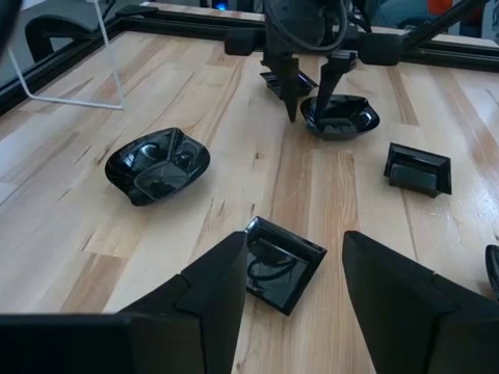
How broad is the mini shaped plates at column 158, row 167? About 82mm across.
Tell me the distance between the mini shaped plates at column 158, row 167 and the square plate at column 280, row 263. Estimated: 137mm.
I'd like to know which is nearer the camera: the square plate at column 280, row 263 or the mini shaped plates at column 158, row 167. It looks like the square plate is nearer.
